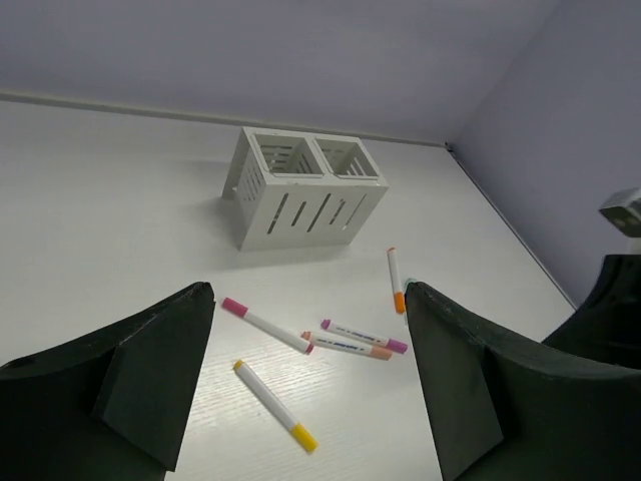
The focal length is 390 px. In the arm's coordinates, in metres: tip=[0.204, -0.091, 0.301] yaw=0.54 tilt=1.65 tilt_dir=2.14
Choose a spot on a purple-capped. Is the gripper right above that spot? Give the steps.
Purple-capped: pixel (363, 338)
Spot straight below the gripper: (195, 477)
Offset right in the image: about 0.178 m
Offset up in the image: about 0.178 m
Image right, in the arm's axes = (cos(yaw), sin(yaw)) = (cos(0.54), sin(0.54)) = (0.858, 0.514)
Image up, in the arm's axes = (-sin(yaw), cos(yaw)) = (-0.514, 0.858)
Move = offset right * image right + offset up * image up = 0.178 * (0.858, 0.514) + 0.178 * (-0.514, 0.858) = (0.061, 0.244) m
Target = tip + move = (0.204, -0.091) + (0.061, 0.244) = (0.265, 0.153) m
Distance to move = sqrt(0.061^2 + 0.244^2) = 0.252 m
Lined up (within 0.02 m)? 0.252 >= 0.02, so no
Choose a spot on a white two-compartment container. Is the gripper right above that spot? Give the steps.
White two-compartment container: pixel (305, 191)
Spot straight below the gripper: (195, 477)
Offset right in the image: about 0.054 m
Offset up in the image: about 0.295 m
Image right, in the arm's axes = (cos(yaw), sin(yaw)) = (cos(0.54), sin(0.54)) = (0.858, 0.514)
Image up, in the arm's axes = (-sin(yaw), cos(yaw)) = (-0.514, 0.858)
Move = offset right * image right + offset up * image up = 0.054 * (0.858, 0.514) + 0.295 * (-0.514, 0.858) = (-0.105, 0.281) m
Target = tip + move = (0.204, -0.091) + (-0.105, 0.281) = (0.099, 0.190) m
Distance to move = sqrt((-0.105)^2 + 0.281^2) = 0.300 m
Lined up (within 0.02 m)? 0.300 >= 0.02, so no
